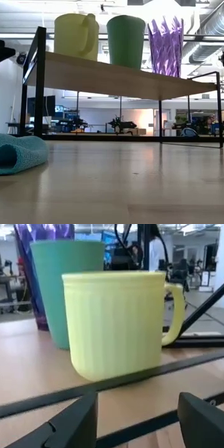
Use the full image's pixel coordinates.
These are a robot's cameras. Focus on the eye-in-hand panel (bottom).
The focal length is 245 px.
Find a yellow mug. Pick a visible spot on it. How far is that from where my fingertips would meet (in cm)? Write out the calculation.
Where the fingertips would meet: at (142, 404), depth ≈ 11.0 cm
Yellow mug: at (115, 322), depth ≈ 17.1 cm
Ahead = object depth - fingertip depth = 17.1 - 11.0 = 6.1 cm
Right of the fingertips ≈ -1.4 cm
Down from the fingertips ≈ -4.7 cm
Total distance = √(ahead² + right² + down²) = √(6.1² + (-1.4)² + (-4.7)²) = 7.8 cm
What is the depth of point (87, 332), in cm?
18.4
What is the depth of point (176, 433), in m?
0.38
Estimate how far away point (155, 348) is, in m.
0.19
